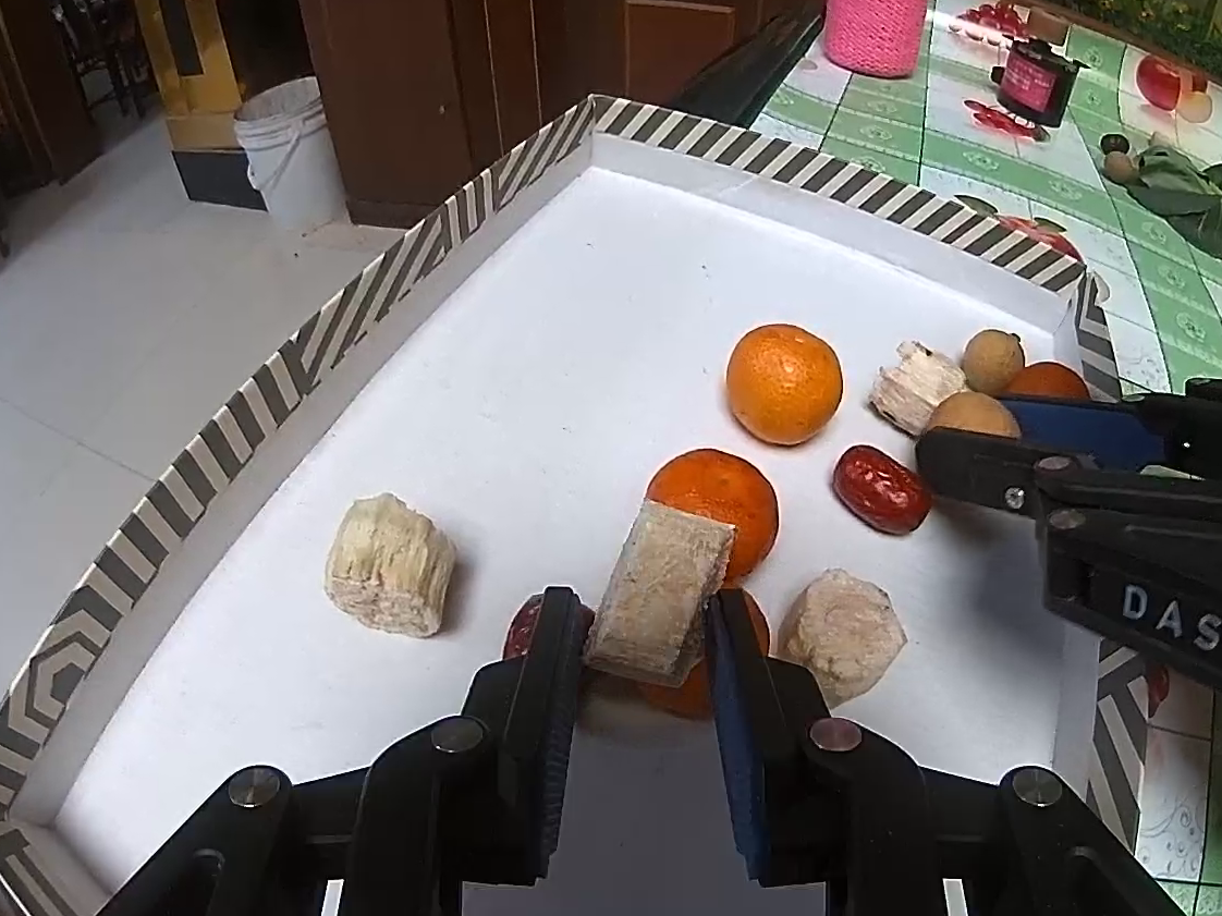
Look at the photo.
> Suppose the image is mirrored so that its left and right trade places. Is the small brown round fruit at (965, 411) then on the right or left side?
Left
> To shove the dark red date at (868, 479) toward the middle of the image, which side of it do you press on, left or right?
Right
